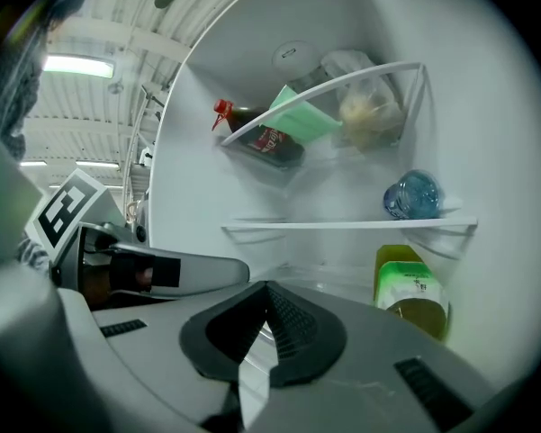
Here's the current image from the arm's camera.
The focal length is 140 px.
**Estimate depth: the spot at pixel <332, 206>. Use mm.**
417 millimetres

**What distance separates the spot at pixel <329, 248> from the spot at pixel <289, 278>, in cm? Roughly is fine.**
17 centimetres

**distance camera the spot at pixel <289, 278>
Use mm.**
440 millimetres

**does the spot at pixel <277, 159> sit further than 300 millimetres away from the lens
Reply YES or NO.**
YES

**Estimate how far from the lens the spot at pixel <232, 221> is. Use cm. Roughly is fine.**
33 centimetres

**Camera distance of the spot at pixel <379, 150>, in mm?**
317 millimetres

